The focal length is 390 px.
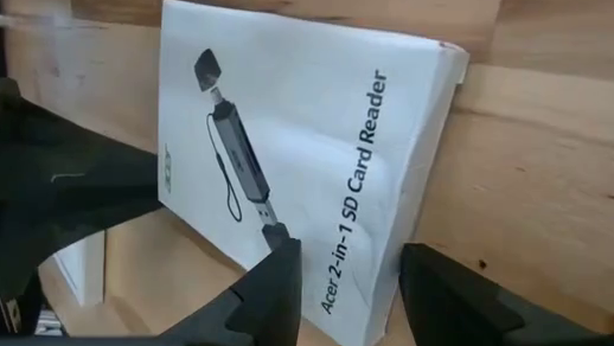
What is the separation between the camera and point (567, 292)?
0.076 m

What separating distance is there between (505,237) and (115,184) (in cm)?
14.9

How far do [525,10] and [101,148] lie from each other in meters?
0.158

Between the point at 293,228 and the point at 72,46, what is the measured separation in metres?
0.212

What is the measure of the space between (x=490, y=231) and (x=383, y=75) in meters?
0.043

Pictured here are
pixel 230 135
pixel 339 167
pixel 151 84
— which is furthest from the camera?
pixel 151 84

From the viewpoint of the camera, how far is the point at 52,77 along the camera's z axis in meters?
0.272

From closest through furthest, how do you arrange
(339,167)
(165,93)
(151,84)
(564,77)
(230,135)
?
(564,77), (339,167), (230,135), (165,93), (151,84)

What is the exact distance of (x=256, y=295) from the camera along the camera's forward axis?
0.232 feet

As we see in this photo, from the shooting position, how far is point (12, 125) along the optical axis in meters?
0.146

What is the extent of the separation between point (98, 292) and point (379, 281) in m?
0.235

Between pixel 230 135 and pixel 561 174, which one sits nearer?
pixel 561 174

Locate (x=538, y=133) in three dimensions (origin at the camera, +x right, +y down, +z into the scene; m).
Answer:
(0.047, -0.008, 0.076)

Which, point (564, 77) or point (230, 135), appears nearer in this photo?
point (564, 77)

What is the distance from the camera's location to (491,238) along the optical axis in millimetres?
84

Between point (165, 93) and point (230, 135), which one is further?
point (165, 93)

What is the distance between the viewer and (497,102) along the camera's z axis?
80mm

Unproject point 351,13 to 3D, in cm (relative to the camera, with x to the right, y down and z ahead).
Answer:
(1.2, -4.3, 10.5)

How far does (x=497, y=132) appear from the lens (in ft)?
0.265

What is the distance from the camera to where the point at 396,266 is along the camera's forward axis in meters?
0.099

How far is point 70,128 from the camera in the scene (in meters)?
0.159

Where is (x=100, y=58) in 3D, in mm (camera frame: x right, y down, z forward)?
(-114, -63, 216)

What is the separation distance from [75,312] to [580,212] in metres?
0.348
